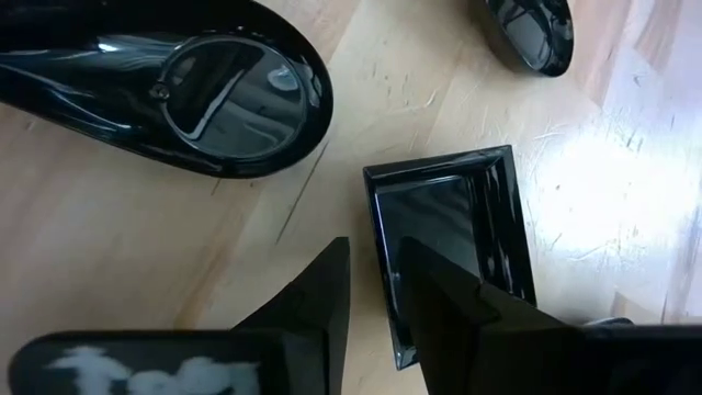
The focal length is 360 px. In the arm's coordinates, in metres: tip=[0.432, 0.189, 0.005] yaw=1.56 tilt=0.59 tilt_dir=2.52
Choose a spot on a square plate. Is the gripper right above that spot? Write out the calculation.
Square plate: pixel (462, 219)
Going straight down, the gripper lands at: (384, 255)
Error right in the image ≈ 0.039 m
Error up in the image ≈ 0.012 m
Image right, in the arm's axes = (cos(yaw), sin(yaw)) = (cos(1.56), sin(1.56)) = (0.011, 1.000)
Image up, in the arm's axes = (-sin(yaw), cos(yaw)) = (-1.000, 0.011)
Move = error right × image right + error up × image up = 0.039 × (0.011, 1.000) + 0.012 × (-1.000, 0.011) = (-0.012, 0.039) m
New position = tip + move = (0.432, 0.189) + (-0.012, 0.039) = (0.420, 0.228) m
Distance to move = √((-0.012)² + 0.039²) = 0.041 m
Lined up (within 0.02 m)? 0.041 ≥ 0.02, so no
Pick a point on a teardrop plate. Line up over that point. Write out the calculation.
Teardrop plate: pixel (187, 89)
Going straight down, the gripper lands at: (384, 255)
Error right in the image ≈ -0.057 m
Error up in the image ≈ 0.042 m
Image right, in the arm's axes = (cos(yaw), sin(yaw)) = (cos(1.56), sin(1.56)) = (0.011, 1.000)
Image up, in the arm's axes = (-sin(yaw), cos(yaw)) = (-1.000, 0.011)
Move = error right × image right + error up × image up = -0.057 × (0.011, 1.000) + 0.042 × (-1.000, 0.011) = (-0.043, -0.057) m
New position = tip + move = (0.432, 0.189) + (-0.043, -0.057) = (0.389, 0.132) m
Distance to move = √((-0.043)² + (-0.057)²) = 0.071 m
Lined up to begin with (within 0.02 m)? 0.071 ≥ 0.02, so no
